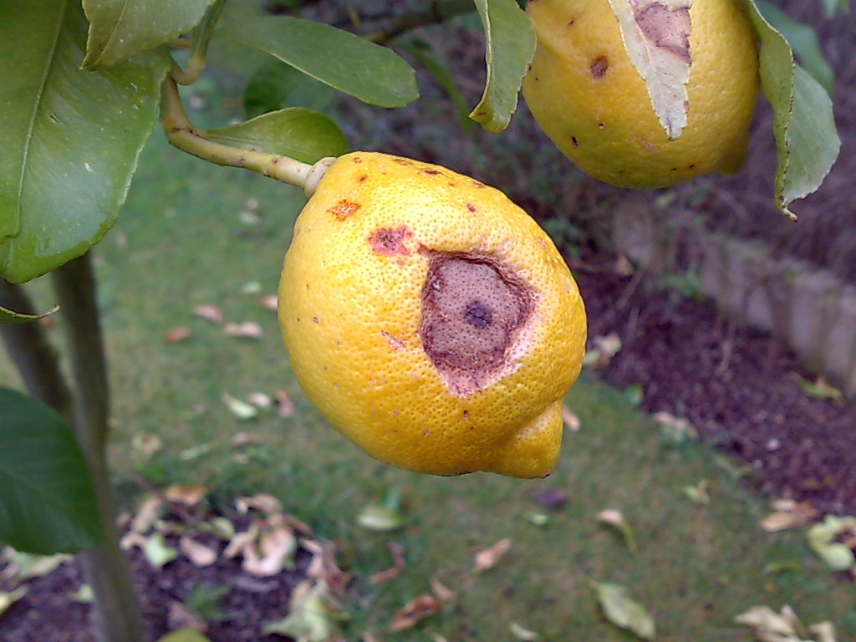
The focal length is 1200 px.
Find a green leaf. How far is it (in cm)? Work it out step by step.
Pixel: (329, 57)
Edge pixels: (232, 21), (417, 89)
Apparent size = √((417 − 232)² + (89 − 21)²) = 197 px
Physical size ≈ 5.3 cm
Distance = focal length × physical size / apparent size = 1200 × 5.3 / 197 = 32.3 cm
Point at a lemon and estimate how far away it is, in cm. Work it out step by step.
Pixel: (430, 318)
Edge pixels: (325, 175), (548, 472)
Apparent size = √((548 − 325)² + (472 − 175)²) = 371 px
Physical size ≈ 8.9 cm
Distance = focal length × physical size / apparent size = 1200 × 8.9 / 371 = 28.8 cm
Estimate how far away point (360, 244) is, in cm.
27.9
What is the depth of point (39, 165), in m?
0.277
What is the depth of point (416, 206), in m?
0.281
